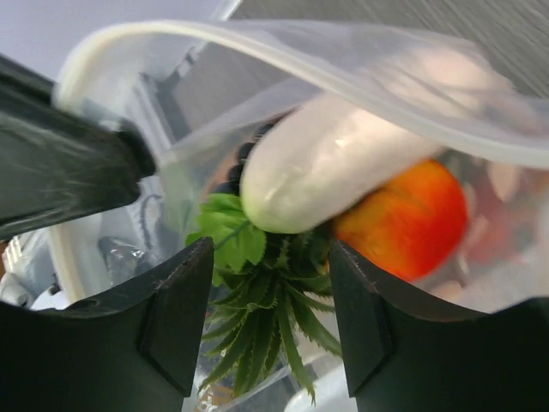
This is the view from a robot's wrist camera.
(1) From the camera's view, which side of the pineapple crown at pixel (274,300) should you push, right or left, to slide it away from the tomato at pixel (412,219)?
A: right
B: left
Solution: A
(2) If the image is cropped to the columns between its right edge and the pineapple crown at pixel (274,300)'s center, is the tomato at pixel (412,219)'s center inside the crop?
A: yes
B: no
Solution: A
